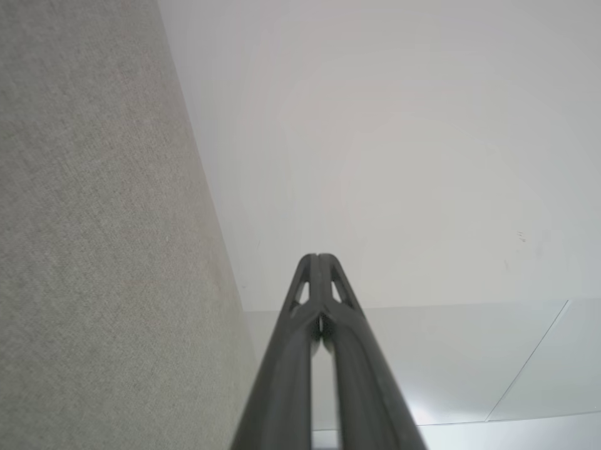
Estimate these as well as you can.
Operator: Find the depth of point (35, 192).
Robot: around 16.2 centimetres
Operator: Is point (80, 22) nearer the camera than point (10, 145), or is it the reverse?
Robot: point (10, 145)
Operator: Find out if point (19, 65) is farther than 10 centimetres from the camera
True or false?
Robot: true
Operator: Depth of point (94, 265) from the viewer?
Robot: around 20.1 centimetres
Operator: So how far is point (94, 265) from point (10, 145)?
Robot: around 8.3 centimetres
